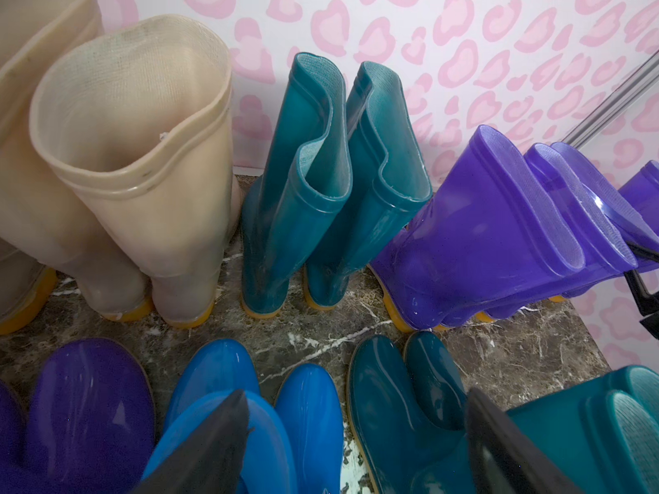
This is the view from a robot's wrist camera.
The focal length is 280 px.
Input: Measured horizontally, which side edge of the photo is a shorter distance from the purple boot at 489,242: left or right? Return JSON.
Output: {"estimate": "right"}
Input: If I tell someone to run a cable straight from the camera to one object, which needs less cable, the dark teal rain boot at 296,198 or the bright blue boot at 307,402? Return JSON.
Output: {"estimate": "the dark teal rain boot"}
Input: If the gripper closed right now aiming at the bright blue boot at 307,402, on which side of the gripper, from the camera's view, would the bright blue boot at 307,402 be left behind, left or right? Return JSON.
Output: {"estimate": "left"}
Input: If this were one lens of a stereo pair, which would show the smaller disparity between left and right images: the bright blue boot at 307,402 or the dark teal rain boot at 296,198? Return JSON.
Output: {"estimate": "the bright blue boot"}
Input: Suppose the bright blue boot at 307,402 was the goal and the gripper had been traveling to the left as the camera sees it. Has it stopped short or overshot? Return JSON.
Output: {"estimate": "stopped short"}
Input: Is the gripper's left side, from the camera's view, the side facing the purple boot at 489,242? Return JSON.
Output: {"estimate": "no"}
